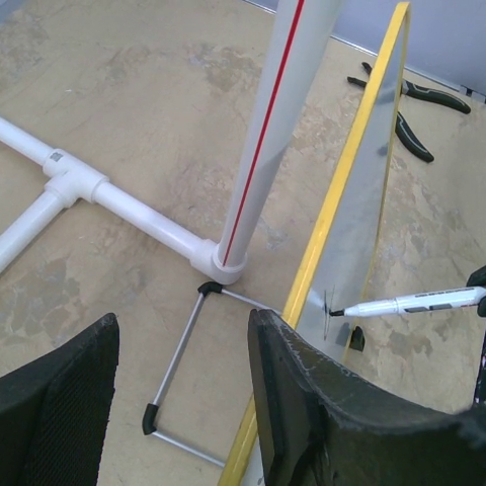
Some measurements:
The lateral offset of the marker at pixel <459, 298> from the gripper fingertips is 14 centimeters right.
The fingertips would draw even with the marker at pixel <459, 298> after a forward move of 5 centimeters.
